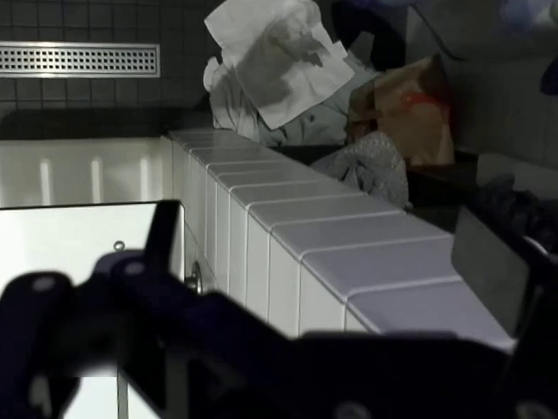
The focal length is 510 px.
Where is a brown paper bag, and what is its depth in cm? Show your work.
Location: (401, 103)
Opposite edges: (348, 116), (449, 109)
Size in pixels = sqrt((449 - 348)^2 + (116 - 109)^2) = 101 px
Physical size: about 21.0 cm
Distance = focal length * physical size / size in pixels = 510 * 21.0 / 101 = 106.0 cm
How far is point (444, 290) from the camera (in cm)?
32.0
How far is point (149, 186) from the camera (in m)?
1.16
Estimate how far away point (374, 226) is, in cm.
44.7
